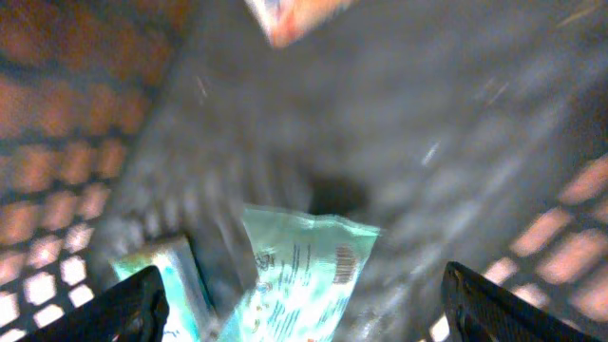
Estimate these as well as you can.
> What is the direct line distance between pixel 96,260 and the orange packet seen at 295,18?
Around 0.241m.
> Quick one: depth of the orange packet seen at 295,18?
Around 0.188m.
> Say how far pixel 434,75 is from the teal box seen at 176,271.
Around 0.211m.
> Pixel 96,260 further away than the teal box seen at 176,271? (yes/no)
Yes.
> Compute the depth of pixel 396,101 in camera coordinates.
Around 0.190m.
